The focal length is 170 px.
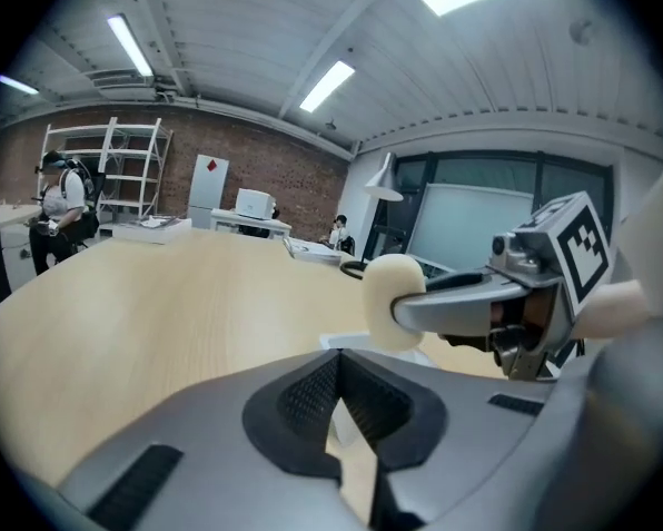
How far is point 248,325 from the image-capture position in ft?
0.715

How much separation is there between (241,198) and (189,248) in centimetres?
133.2

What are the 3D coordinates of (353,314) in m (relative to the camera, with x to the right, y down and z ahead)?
(0.043, 0.099, 0.330)

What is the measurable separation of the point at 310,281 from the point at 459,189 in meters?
2.753

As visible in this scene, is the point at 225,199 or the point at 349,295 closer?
the point at 349,295

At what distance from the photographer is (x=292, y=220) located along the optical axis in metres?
3.859

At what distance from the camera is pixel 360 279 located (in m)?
0.563

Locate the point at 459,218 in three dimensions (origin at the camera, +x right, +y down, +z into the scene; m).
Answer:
(1.836, -0.680, 2.006)

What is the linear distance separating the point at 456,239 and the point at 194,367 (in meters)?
2.757

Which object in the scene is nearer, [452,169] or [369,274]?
[369,274]

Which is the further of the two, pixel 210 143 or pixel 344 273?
pixel 210 143

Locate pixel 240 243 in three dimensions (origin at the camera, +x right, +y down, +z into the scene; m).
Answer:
(-0.345, -0.085, 0.599)

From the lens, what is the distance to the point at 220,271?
34.6cm

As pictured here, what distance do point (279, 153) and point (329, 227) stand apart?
2147mm

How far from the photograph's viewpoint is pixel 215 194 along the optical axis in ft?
7.949

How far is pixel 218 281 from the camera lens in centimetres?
30.3

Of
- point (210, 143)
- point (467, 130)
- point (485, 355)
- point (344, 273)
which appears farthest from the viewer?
point (210, 143)

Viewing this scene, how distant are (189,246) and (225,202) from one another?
3406 mm

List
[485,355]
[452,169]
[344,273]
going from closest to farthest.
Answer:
[485,355] < [344,273] < [452,169]

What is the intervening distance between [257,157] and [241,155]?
0.320m

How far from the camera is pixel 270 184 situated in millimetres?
3343

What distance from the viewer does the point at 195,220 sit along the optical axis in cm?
240.7

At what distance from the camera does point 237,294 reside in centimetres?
28.3
